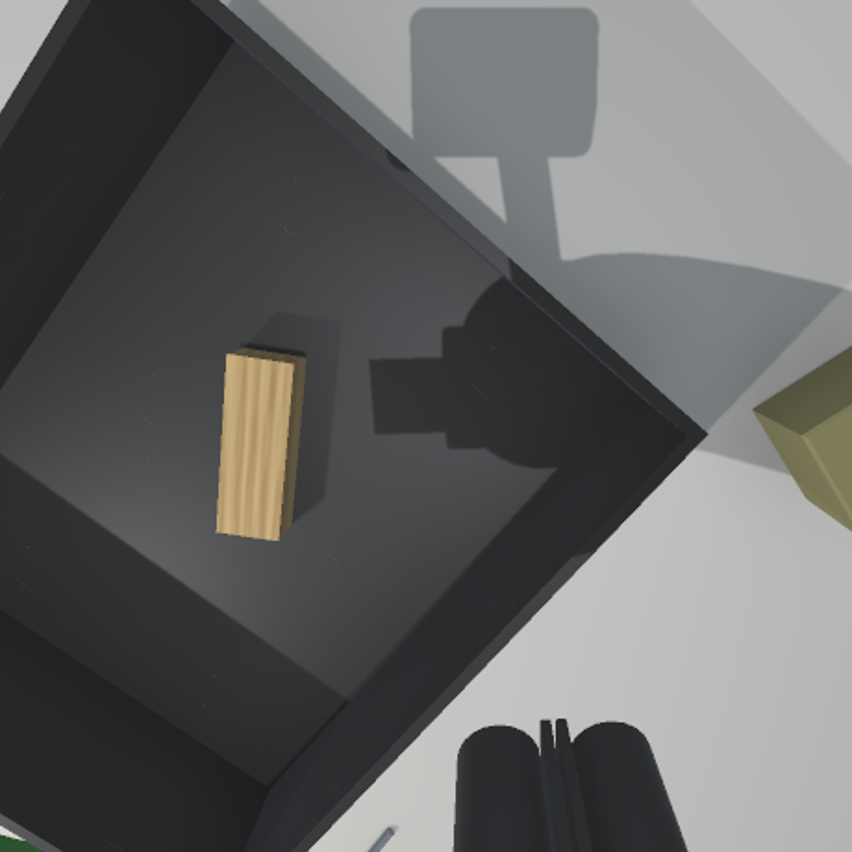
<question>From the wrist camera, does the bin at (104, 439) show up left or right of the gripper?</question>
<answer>left</answer>
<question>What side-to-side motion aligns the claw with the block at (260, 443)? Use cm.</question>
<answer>9.8 left</answer>
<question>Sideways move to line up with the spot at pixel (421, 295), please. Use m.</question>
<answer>0.035 left</answer>
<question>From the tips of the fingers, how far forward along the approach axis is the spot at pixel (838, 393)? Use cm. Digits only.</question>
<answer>14.7</answer>
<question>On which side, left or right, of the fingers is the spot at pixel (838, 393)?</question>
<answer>right</answer>
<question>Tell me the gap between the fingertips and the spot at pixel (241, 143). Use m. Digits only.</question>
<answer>0.242</answer>
